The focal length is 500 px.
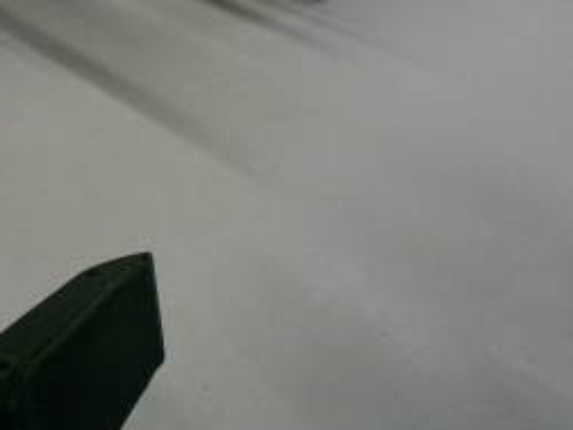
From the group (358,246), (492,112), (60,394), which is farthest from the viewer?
(492,112)

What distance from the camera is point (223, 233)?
0.158 meters

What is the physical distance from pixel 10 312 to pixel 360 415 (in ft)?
0.342

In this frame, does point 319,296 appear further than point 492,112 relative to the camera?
No

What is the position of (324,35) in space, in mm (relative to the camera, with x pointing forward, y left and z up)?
(216, -17, 78)

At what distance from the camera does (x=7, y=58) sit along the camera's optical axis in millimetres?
230

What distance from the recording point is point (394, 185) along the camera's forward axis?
0.531 feet

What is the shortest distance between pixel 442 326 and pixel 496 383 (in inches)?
0.79

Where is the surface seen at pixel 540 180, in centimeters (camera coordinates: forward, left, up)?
(15.5, -8.4, 1.1)

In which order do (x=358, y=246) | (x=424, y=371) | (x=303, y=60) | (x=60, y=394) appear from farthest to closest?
(x=303, y=60)
(x=358, y=246)
(x=424, y=371)
(x=60, y=394)

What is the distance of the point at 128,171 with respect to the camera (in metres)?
0.180

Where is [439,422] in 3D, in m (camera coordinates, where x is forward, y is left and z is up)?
(0.115, -0.038, -0.051)

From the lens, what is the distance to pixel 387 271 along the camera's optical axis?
142 millimetres

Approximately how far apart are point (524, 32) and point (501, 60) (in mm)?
22

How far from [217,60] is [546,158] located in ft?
0.445

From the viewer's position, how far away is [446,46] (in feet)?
0.665

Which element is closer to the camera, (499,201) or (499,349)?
(499,349)

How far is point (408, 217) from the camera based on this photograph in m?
0.153

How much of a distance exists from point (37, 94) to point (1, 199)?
54 mm

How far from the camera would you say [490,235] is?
14.5cm

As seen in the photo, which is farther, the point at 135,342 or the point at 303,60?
the point at 303,60

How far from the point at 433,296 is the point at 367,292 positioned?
19 mm

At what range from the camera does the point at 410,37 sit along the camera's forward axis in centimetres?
20.9
